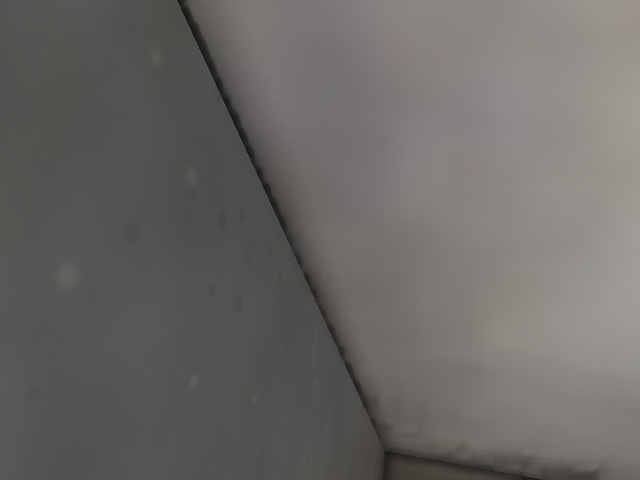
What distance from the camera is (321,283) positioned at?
2.082 feet

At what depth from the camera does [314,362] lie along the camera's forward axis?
2.179 feet

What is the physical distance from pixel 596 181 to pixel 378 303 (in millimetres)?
327

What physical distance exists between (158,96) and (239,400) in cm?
28.5

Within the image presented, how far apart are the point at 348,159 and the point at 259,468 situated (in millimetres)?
338

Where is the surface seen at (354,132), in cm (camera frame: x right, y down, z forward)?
(3.0, -9.3, 40.3)

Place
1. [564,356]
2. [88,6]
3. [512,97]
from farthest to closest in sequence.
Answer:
1. [564,356]
2. [512,97]
3. [88,6]

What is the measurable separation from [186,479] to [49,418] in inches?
6.30

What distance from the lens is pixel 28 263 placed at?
22.4 cm

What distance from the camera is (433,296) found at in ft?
1.96

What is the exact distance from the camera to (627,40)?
29.3 cm

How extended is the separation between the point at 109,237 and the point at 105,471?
0.14 metres

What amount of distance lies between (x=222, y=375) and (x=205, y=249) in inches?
4.64

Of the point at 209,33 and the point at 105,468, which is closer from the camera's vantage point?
the point at 105,468

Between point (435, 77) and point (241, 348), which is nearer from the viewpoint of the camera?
point (435, 77)

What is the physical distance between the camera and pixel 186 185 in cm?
34.6

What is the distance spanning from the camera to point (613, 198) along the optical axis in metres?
0.40

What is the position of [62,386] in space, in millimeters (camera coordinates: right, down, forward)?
(-137, 78, 246)

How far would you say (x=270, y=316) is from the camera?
0.51 m

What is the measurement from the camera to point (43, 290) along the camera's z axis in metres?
0.23

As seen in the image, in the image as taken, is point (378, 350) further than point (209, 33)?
Yes

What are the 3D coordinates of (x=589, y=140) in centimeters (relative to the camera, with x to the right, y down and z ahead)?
(20.8, -7.7, 35.9)

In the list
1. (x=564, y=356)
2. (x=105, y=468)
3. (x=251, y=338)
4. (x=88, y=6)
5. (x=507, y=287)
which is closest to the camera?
(x=88, y=6)
